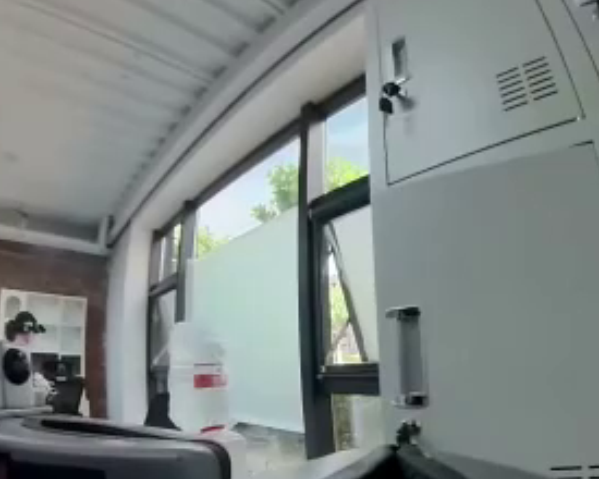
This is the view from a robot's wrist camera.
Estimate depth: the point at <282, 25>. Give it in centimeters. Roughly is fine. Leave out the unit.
168

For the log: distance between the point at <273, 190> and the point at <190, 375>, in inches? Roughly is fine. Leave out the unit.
49

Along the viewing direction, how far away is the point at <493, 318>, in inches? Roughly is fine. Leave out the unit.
11

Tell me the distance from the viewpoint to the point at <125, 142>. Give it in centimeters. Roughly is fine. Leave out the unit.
283

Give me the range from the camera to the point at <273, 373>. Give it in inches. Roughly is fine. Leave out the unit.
71

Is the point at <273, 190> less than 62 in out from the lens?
no

